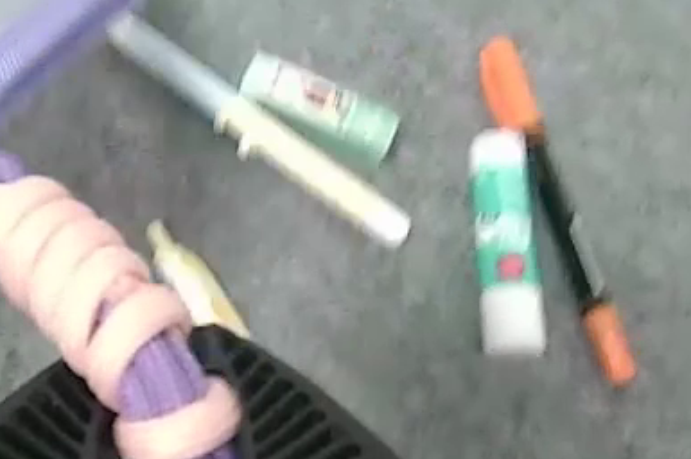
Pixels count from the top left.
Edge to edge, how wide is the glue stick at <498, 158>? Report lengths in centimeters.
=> 1.8 centimeters
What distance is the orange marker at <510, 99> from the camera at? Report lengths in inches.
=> 12.5 inches
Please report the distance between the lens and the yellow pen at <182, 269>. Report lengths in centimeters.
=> 27.2 centimeters
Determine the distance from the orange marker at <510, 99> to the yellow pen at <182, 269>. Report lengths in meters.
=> 0.148 meters
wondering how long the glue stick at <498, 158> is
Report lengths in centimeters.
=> 8.5 centimeters
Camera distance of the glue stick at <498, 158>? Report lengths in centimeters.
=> 29.7 centimeters
